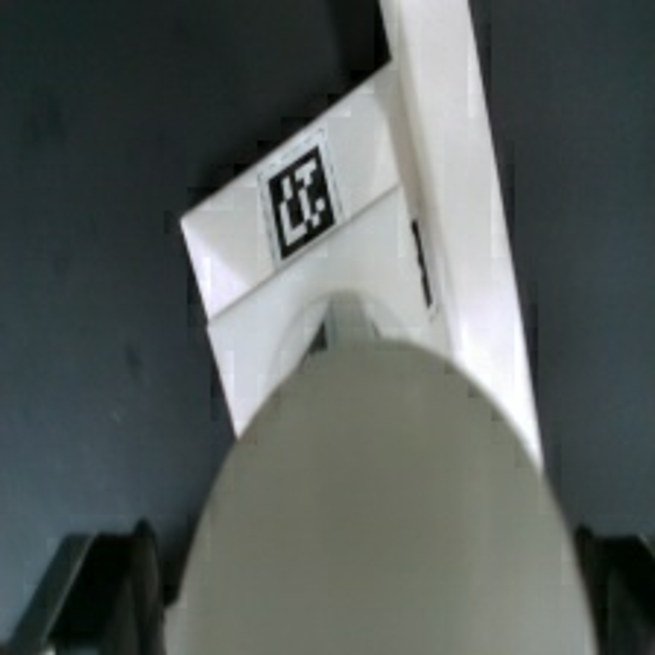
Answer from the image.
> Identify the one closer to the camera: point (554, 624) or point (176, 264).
Point (554, 624).
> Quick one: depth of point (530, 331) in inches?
About 7.8 in.
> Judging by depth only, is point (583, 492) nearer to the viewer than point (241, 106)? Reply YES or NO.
NO.
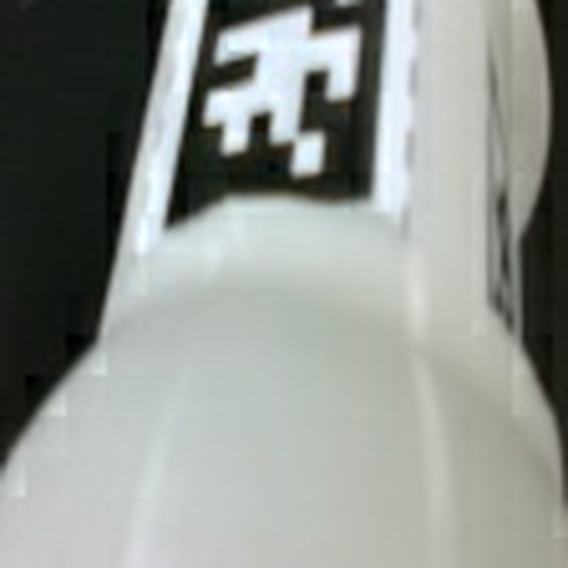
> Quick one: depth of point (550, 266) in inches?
About 5.4 in.
